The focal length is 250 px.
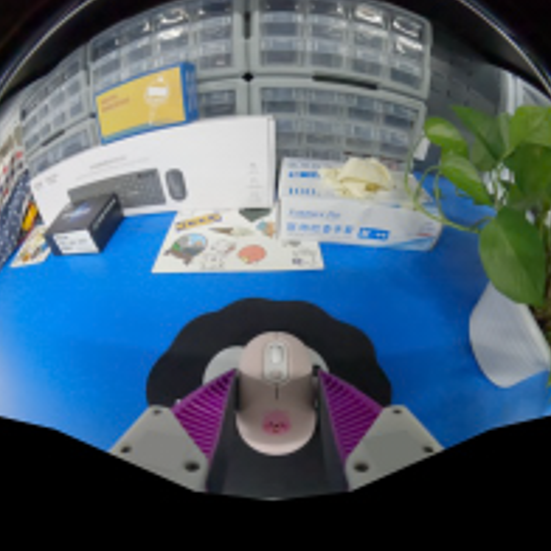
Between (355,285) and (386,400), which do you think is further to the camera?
(355,285)

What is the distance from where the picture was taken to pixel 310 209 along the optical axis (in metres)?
0.278

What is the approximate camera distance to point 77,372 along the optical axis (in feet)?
0.610

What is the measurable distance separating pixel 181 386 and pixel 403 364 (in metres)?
0.208

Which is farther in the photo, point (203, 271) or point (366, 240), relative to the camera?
point (366, 240)

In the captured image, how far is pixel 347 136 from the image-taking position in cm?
33.9

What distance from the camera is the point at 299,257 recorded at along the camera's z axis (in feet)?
0.978

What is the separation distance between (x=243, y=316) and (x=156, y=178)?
25.4 cm

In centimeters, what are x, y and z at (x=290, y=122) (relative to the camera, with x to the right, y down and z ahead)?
(2.4, -23.5, 32.5)

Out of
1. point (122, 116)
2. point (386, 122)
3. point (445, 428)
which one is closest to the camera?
point (445, 428)

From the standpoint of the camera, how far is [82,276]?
0.279m

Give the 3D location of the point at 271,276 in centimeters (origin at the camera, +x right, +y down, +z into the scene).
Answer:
(-0.5, 0.1, 27.9)

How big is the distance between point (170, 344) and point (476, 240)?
1.691ft

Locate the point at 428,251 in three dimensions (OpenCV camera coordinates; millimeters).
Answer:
(227, -36, 313)

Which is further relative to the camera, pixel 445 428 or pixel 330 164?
pixel 330 164

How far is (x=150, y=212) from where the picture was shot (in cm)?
36.7

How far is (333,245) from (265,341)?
0.175 metres

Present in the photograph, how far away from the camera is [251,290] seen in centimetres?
26.6

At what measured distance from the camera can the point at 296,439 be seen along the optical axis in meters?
0.136

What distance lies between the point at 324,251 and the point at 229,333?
0.518 ft

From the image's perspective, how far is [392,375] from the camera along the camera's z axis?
198 millimetres

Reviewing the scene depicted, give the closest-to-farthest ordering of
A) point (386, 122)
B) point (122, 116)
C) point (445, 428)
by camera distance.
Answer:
point (445, 428)
point (122, 116)
point (386, 122)

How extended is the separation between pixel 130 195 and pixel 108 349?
257 millimetres
